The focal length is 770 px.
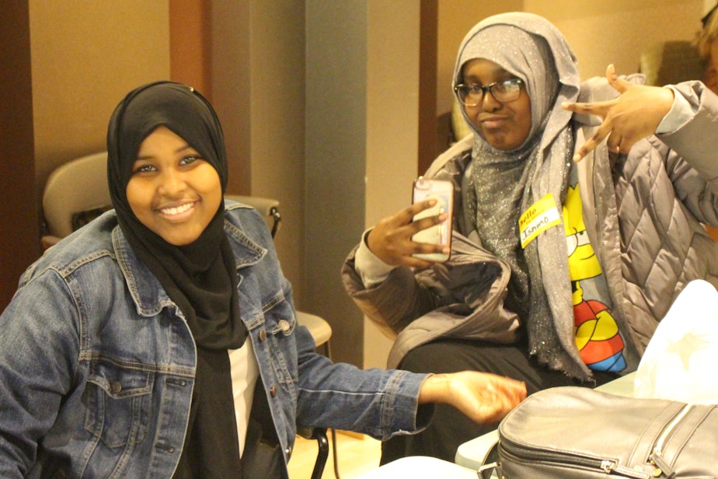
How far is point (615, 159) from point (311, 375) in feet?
2.96

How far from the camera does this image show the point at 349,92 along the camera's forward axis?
3.02 meters

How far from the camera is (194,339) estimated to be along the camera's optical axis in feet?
4.25

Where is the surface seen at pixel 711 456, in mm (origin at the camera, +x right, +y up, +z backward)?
(387, -238, -845)

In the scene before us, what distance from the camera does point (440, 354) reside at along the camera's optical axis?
6.09 feet

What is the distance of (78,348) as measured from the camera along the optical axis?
1166 millimetres

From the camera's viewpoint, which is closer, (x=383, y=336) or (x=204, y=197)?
(x=204, y=197)

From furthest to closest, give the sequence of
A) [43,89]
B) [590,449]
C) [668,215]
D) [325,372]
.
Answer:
[43,89] > [668,215] > [325,372] > [590,449]

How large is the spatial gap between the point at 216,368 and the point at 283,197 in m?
1.92

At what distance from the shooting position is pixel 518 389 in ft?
4.40

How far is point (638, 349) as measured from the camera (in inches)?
69.2

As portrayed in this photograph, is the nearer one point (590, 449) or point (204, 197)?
point (590, 449)

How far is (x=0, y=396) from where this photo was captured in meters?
1.08

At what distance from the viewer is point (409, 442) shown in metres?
1.81

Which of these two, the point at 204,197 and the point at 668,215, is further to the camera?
the point at 668,215

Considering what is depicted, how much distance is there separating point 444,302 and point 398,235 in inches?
12.5

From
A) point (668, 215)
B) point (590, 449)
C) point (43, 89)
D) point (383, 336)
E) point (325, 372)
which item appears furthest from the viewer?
point (383, 336)

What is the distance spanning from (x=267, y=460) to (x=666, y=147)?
1.18m

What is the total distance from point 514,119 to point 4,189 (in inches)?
60.7

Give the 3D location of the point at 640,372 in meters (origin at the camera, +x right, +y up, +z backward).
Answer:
(0.44, -0.21, -1.19)

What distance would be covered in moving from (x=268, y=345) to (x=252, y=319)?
7 cm

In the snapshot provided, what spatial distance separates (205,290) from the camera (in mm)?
1383

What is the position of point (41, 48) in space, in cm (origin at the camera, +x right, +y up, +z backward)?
(-107, 64, -258)
